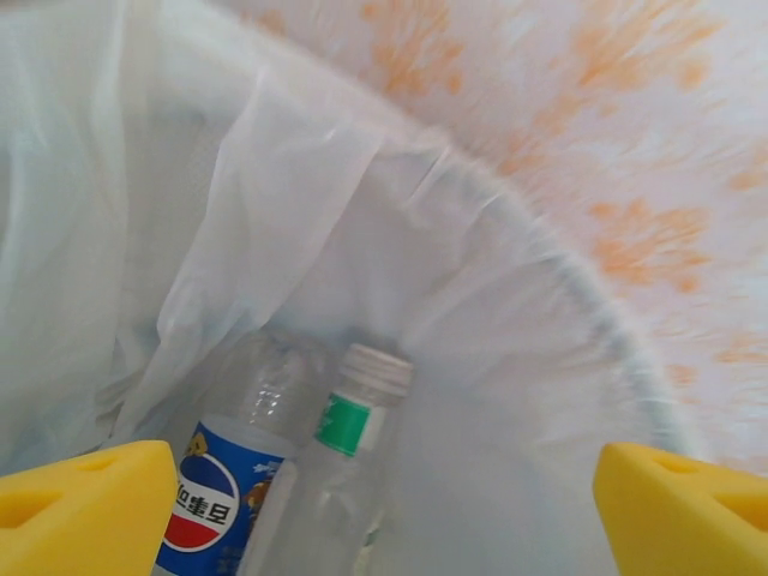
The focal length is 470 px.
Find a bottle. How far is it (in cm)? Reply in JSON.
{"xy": [268, 396], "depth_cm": 27.6}
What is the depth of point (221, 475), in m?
0.260
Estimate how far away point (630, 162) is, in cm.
19.9
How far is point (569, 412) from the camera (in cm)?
19.8
